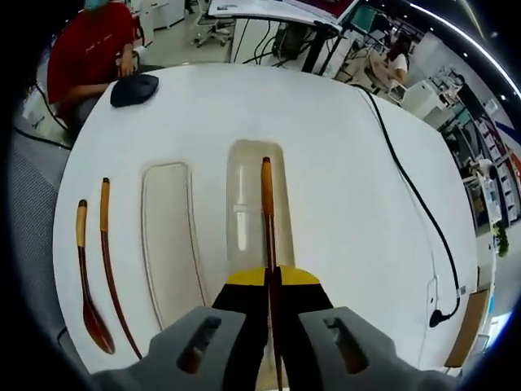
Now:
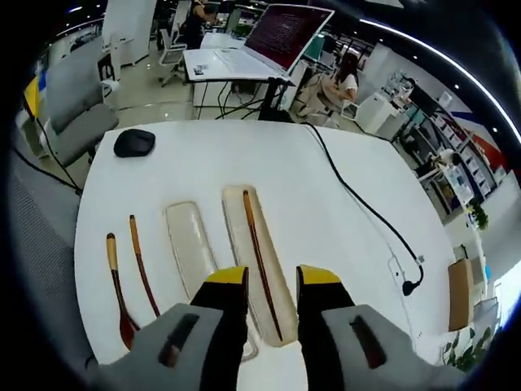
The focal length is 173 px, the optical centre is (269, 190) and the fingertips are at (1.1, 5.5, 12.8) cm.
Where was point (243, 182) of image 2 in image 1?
[266, 138]
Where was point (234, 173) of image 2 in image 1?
[253, 127]
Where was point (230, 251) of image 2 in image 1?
[224, 237]
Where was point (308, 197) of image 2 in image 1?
[353, 174]
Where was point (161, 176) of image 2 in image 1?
[154, 126]
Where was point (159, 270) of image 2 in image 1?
[122, 254]
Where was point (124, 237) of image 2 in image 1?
[95, 207]
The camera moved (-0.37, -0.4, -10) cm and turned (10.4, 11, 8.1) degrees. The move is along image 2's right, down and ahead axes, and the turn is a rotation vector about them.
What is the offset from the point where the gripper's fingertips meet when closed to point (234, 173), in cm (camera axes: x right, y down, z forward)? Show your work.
In image 1: (253, 127)
Lens distortion: small
Without the rotation = (253, 127) rotated by (-10.4, -11, -8.1) degrees = (213, 164)
Parallax in x = 213 − 234 = -21 px
Pixels from centre = 213 − 269 = -56 px
Depth = (focal length × move right − pixels from centre × move ahead) ÷ parallax = (173 × (-0.37) − (-56) × (-10)) ÷ (-21) = (-64.01 − 560) ÷ (-21) = -624.01 ÷ (-21) = 29.7 cm
Right of the camera ≈ -6.3 cm
Down from the camera ≈ -3.0 cm
Offset = (right, down, depth) − fingertips = (-6.3, -3.0, 29.7) − (1.1, 5.5, 12.8) = (-7.4, -8.5, 16.9) cm
Between the fingers? no
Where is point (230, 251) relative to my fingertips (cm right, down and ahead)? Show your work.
In image 1: (224, 237)
Lens distortion: small
Without the rotation = (224, 237) rotated by (-10.4, -11, -8.1) degrees = (192, 287)
Parallax in x = 192 − 230 = -38 px
Pixels from centre = 192 − 269 = -77 px
Depth = (focal length × move right − pixels from centre × move ahead) ÷ parallax = (173 × (-0.37) − (-77) × (-10)) ÷ (-38) = (-64.01 − 770) ÷ (-38) = -834.01 ÷ (-38) = 21.9 cm
Right of the camera ≈ -5.3 cm
Down from the camera ≈ 8.3 cm
Offset = (right, down, depth) − fingertips = (-5.3, 8.3, 21.9) − (1.1, 5.5, 12.8) = (-6.4, 2.8, 9.1) cm
Between the fingers? no
